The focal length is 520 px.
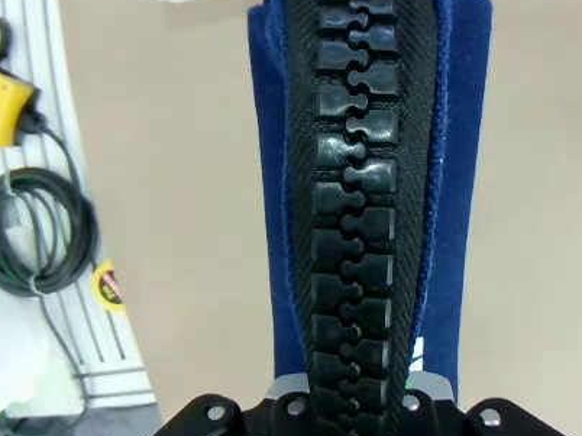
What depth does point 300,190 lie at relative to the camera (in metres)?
0.081

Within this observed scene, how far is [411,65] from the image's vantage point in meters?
0.076

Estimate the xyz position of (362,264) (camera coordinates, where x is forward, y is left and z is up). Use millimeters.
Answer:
(80, -11, -7)

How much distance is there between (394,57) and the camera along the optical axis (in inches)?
2.93

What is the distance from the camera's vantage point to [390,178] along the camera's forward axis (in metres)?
0.077

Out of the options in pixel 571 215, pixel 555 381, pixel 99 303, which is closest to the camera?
pixel 571 215

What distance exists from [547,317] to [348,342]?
1.307ft

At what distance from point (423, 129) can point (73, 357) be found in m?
0.609

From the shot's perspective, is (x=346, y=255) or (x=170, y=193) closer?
(x=346, y=255)

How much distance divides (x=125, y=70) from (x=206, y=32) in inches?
2.90

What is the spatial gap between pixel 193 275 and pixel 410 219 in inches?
14.46

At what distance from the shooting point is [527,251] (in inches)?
15.95

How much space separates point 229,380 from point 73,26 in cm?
32.9

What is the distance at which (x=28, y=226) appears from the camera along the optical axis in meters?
0.564

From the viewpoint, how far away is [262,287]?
0.427 meters

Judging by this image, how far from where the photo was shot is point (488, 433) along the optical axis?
0.307 feet

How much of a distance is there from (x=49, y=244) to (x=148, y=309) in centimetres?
20.7

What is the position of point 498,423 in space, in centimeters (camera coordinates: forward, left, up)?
(9.6, -4.1, -4.3)

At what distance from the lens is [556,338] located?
41.7 centimetres

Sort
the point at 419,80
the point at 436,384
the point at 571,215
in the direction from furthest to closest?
the point at 571,215
the point at 436,384
the point at 419,80

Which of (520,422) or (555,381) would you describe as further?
(555,381)

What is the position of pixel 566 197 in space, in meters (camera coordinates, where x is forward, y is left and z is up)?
(0.394, -0.227, 0.016)

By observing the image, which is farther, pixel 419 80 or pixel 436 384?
pixel 436 384
